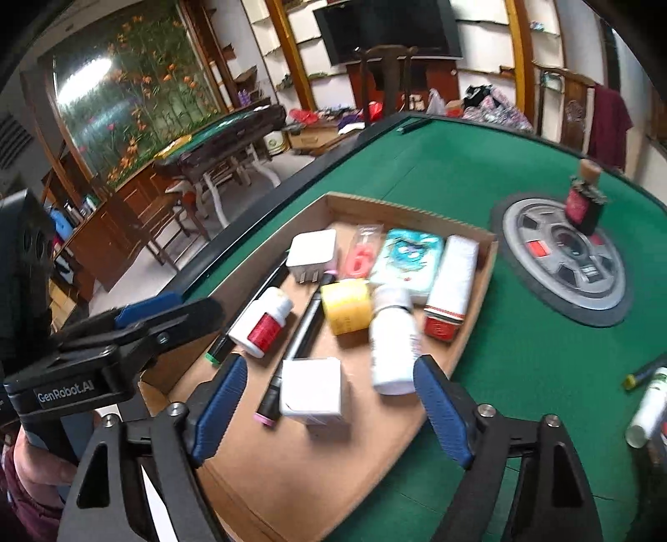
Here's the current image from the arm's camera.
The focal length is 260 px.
> Would you say the spot at pixel (117,336) lies more than 50 mm from where the camera is?
Yes.
> Would you say the spot at pixel (235,421) lies more than 90 mm from where the camera is?
Yes.
> Would you say the spot at pixel (232,383) lies more than 200 mm from where the camera is?
No.
> Would you say the spot at pixel (486,375) lies more than 69 mm from where the camera is?
Yes.
> Would you say the spot at pixel (225,393) lies more than 50 mm from where the camera is?
Yes.
> Would you say the spot at pixel (367,385) lies more than 300 mm from where the camera is?
No.
> How far into the scene is the spot at pixel (515,109), counting from the camera? Answer in mm.
1056 mm from the camera.
> How distant is the spot at pixel (486,375) from the spot at pixel (232,383)? Answer in mm.
It comes to 174 mm.
